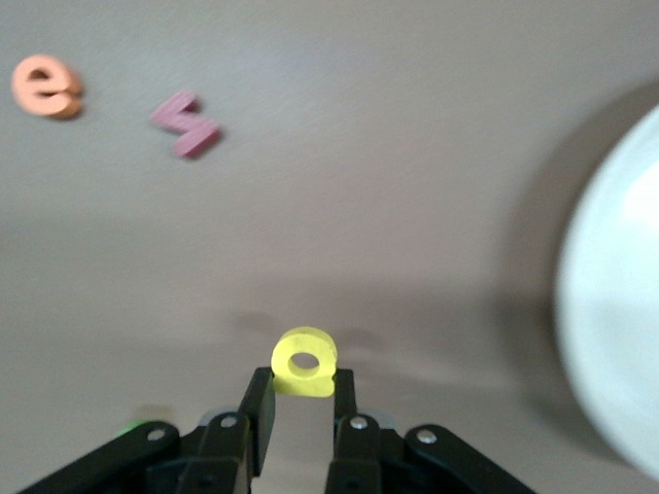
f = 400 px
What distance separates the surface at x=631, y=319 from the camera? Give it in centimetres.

18.8 centimetres

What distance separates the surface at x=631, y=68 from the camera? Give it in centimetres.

18.0 centimetres

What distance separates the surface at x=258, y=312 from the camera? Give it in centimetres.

19.7 centimetres

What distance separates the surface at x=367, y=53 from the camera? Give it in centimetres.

18.2 centimetres

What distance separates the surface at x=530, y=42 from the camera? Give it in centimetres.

18.0 centimetres

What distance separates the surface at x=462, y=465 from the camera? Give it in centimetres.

9.8 centimetres

